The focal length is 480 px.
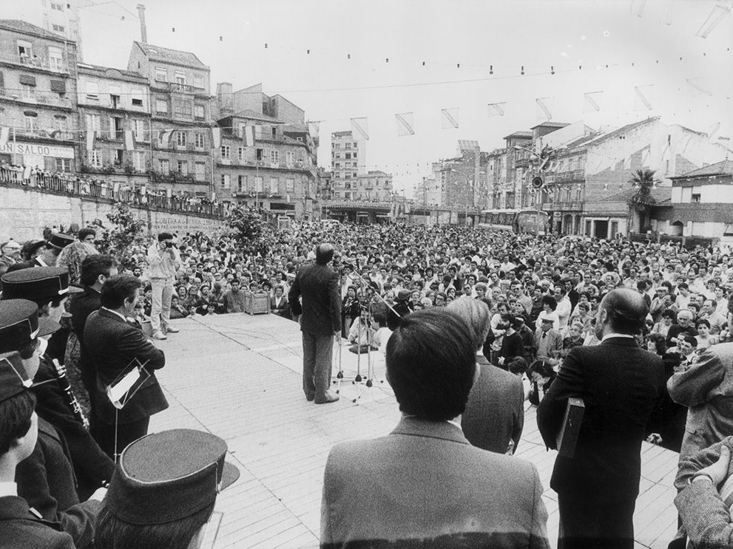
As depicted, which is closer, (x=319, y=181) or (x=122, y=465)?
(x=122, y=465)

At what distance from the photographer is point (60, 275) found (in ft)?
9.59

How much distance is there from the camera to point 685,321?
23.0 feet

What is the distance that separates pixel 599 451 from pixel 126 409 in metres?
2.80

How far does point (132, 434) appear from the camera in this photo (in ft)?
10.6

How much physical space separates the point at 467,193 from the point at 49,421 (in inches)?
3068

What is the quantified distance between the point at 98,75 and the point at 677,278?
4103 cm

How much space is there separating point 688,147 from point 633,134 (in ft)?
15.2

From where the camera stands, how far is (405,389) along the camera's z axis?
4.14ft

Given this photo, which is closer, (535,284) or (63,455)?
(63,455)

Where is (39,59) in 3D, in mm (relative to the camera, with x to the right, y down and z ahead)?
(-22523, -14828, 33354)

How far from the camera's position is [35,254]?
6.08 meters

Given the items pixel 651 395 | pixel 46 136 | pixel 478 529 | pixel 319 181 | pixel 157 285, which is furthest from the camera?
pixel 319 181

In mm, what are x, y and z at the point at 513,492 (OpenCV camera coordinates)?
(355, 526, 1170)

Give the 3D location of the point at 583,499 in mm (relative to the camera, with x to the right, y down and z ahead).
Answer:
(1057, 1097, 2368)

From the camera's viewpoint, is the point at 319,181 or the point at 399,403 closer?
the point at 399,403

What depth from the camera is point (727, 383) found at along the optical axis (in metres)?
2.32

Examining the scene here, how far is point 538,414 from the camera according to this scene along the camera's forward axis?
240 centimetres

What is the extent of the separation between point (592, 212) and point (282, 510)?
45.2 meters

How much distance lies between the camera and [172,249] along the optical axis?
7739 mm

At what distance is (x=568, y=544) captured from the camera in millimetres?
2446

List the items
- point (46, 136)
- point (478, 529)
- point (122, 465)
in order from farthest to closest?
1. point (46, 136)
2. point (122, 465)
3. point (478, 529)

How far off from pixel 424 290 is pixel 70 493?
9.28m
